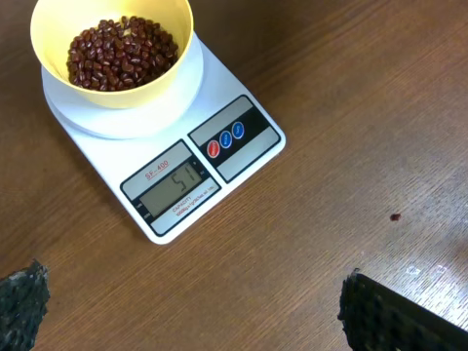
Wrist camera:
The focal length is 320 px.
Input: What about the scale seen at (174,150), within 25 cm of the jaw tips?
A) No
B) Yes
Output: B
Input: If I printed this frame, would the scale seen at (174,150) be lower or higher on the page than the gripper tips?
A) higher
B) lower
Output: A
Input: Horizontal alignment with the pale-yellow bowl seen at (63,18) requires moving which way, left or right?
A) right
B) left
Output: B
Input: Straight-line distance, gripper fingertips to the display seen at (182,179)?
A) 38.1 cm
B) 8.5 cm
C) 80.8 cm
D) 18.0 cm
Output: D
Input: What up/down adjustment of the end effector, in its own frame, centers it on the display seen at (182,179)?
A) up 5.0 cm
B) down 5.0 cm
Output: B
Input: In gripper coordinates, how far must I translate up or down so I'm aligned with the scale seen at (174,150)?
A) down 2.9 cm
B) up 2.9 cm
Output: A
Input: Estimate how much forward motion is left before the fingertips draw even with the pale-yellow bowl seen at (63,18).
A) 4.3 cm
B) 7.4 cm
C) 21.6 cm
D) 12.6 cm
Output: C
